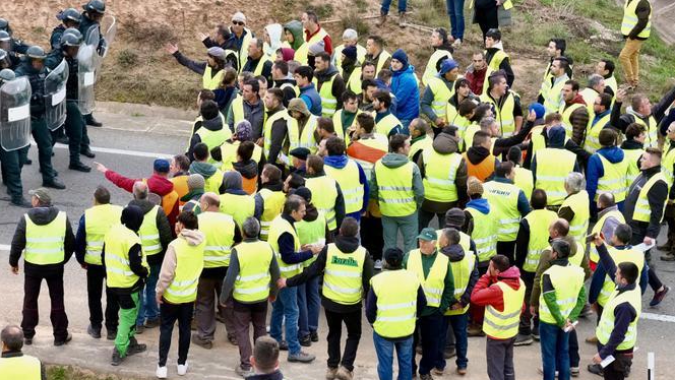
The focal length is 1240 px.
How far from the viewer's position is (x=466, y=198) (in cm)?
1384

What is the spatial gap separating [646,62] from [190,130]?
840 centimetres

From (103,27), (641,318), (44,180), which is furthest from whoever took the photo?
(103,27)

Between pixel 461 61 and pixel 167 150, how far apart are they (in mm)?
5502

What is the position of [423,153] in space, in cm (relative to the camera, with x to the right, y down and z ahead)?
(97, -41, 1396)

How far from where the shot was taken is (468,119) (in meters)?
15.2

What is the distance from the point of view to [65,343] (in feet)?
41.5

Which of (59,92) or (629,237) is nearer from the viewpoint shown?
(629,237)

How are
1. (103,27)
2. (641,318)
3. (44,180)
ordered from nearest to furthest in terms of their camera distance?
(641,318) → (44,180) → (103,27)

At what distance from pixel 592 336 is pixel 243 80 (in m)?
5.13

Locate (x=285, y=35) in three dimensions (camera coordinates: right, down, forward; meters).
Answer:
(-0.77, -2.29, 18.21)

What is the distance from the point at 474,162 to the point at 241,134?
2663 millimetres

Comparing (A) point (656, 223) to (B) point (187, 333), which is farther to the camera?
(A) point (656, 223)

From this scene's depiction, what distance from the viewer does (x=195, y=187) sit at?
12696 millimetres

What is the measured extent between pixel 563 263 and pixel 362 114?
332 centimetres

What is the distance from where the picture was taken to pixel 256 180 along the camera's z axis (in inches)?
534

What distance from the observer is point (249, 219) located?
11489mm

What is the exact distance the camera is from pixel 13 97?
51.1 ft

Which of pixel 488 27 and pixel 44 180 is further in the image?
pixel 488 27

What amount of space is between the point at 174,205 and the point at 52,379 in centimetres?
218

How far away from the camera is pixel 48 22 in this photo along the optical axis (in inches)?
837

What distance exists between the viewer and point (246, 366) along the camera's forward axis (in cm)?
1224

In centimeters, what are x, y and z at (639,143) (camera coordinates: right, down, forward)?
(358, -55, 1476)
